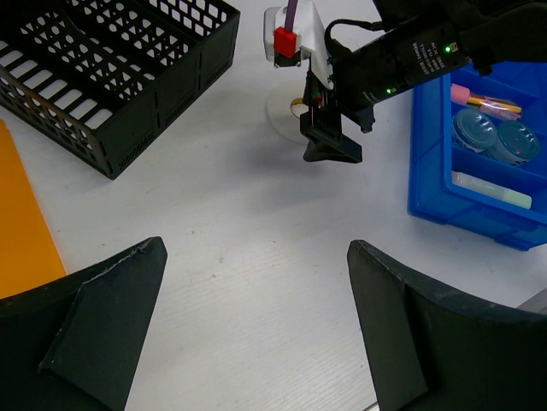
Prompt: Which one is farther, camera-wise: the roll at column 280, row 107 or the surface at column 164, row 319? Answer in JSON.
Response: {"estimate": "roll at column 280, row 107"}

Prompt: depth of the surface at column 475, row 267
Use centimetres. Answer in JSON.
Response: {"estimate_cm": 44.9}

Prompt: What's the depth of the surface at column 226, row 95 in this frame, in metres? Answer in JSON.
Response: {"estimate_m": 0.477}

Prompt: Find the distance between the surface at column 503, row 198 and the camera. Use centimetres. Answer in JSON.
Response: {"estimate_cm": 46.5}

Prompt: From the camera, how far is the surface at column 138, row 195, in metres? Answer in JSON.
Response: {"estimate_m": 0.388}

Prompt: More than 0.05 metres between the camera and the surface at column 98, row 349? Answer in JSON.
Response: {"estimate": true}

